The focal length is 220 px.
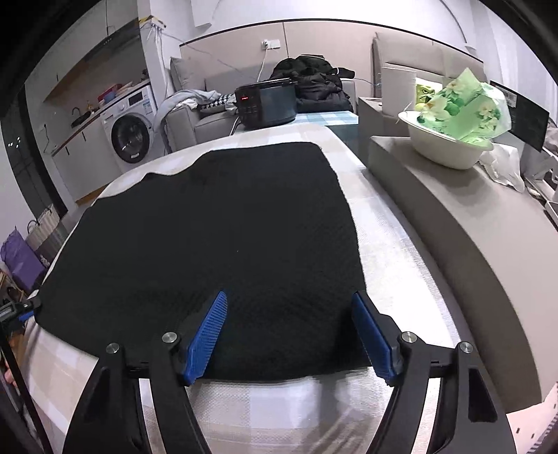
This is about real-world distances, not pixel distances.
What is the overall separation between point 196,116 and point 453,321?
6.587 ft

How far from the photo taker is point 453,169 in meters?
0.206

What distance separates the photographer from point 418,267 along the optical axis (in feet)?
0.598

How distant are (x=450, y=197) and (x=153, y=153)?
2.476m

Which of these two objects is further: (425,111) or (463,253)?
(425,111)

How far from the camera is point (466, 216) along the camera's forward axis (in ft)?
0.487

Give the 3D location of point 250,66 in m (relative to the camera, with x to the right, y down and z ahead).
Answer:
(-0.424, -2.010, 1.838)

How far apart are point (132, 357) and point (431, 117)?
0.349 m

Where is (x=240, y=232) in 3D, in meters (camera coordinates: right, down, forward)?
(-0.050, -0.010, 0.224)

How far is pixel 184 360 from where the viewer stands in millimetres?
64

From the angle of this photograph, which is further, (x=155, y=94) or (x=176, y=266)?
(x=155, y=94)

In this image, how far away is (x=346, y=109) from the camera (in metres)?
1.156

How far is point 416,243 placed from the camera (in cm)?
20.5

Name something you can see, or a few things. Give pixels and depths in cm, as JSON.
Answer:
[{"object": "red display", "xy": [244, 98], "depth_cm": 83.4}]

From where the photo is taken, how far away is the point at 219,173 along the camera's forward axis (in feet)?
1.076

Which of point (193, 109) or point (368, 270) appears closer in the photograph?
point (368, 270)

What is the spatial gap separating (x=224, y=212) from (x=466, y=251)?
0.264 m

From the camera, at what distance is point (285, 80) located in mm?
807
